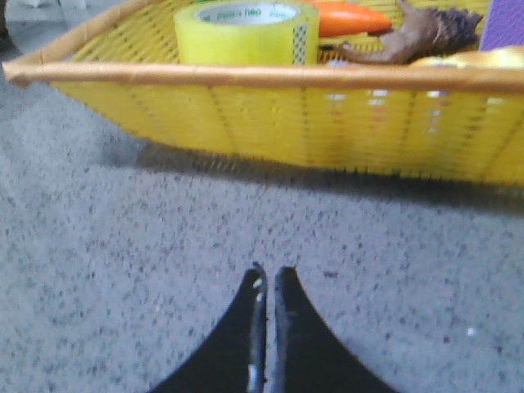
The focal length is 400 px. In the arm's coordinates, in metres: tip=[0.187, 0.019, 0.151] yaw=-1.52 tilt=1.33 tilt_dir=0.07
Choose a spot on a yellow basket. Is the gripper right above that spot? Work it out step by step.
Yellow basket: at (437, 123)
Where the gripper would land: (277, 376)
Gap right in the picture ≈ 0.076 m
Gap up in the picture ≈ 0.078 m
Picture right, in the arm's axes = (cos(yaw), sin(yaw)) = (cos(-1.52), sin(-1.52)) = (0.051, -0.999)
Picture up, in the arm's axes = (-sin(yaw), cos(yaw)) = (0.999, 0.051)
Move = gap right × picture right + gap up × picture up = 0.076 × (0.051, -0.999) + 0.078 × (0.999, 0.051) = (0.082, -0.072) m
Goal = tip + move = (0.187, 0.019) + (0.082, -0.072) = (0.269, -0.053) m
Distance to move = √(0.082² + (-0.072)²) = 0.109 m
Lined up (within 0.02 m)? 0.109 ≥ 0.02, so no
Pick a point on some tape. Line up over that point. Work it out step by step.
Tape: at (239, 33)
Where the gripper would land: (277, 376)
Gap right in the picture ≈ -0.012 m
Gap up in the picture ≈ 0.205 m
Picture right, in the arm's axes = (cos(yaw), sin(yaw)) = (cos(-1.52), sin(-1.52)) = (0.051, -0.999)
Picture up, in the arm's axes = (-sin(yaw), cos(yaw)) = (0.999, 0.051)
Move = gap right × picture right + gap up × picture up = -0.012 × (0.051, -0.999) + 0.205 × (0.999, 0.051) = (0.204, 0.022) m
Goal = tip + move = (0.187, 0.019) + (0.204, 0.022) = (0.391, 0.041) m
Distance to move = √(0.204² + 0.022²) = 0.205 m
Lined up already (within 0.02 m)? 0.205 ≥ 0.02, so no
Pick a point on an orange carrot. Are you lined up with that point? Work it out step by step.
Orange carrot: at (342, 18)
Where the gripper would land: (277, 376)
Gap right in the picture ≈ 0.070 m
Gap up in the picture ≈ 0.276 m
Picture right, in the arm's axes = (cos(yaw), sin(yaw)) = (cos(-1.52), sin(-1.52)) = (0.051, -0.999)
Picture up, in the arm's axes = (-sin(yaw), cos(yaw)) = (0.999, 0.051)
Move = gap right × picture right + gap up × picture up = 0.070 × (0.051, -0.999) + 0.276 × (0.999, 0.051) = (0.279, -0.056) m
Goal = tip + move = (0.187, 0.019) + (0.279, -0.056) = (0.466, -0.037) m
Distance to move = √(0.279² + (-0.056)²) = 0.285 m
Lined up (within 0.02 m)? 0.285 ≥ 0.02, so no
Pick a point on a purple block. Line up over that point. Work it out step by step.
Purple block: at (504, 22)
Where the gripper would land: (277, 376)
Gap right in the picture ≈ 0.183 m
Gap up in the picture ≈ 0.234 m
Picture right, in the arm's axes = (cos(yaw), sin(yaw)) = (cos(-1.52), sin(-1.52)) = (0.051, -0.999)
Picture up, in the arm's axes = (-sin(yaw), cos(yaw)) = (0.999, 0.051)
Move = gap right × picture right + gap up × picture up = 0.183 × (0.051, -0.999) + 0.234 × (0.999, 0.051) = (0.243, -0.171) m
Goal = tip + move = (0.187, 0.019) + (0.243, -0.171) = (0.430, -0.152) m
Distance to move = √(0.243² + (-0.171)²) = 0.297 m
Lined up already (within 0.02 m)? 0.297 ≥ 0.02, so no
